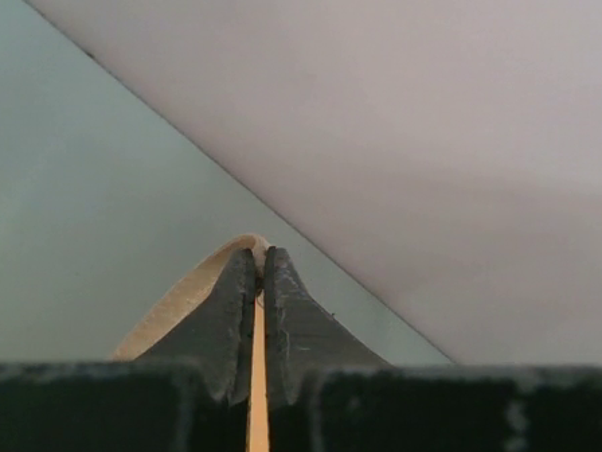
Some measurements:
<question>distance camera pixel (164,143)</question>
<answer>In this image, the depth of pixel (164,143) is roughly 0.662 metres.</answer>
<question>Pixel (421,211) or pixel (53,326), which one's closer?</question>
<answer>Looking at pixel (53,326) and pixel (421,211), what sits nearer the lens is pixel (53,326).</answer>
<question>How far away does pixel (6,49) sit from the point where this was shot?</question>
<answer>In this image, the depth of pixel (6,49) is roughly 0.557 metres.</answer>
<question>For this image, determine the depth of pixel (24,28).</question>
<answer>Pixel (24,28) is at a depth of 0.580 metres.</answer>
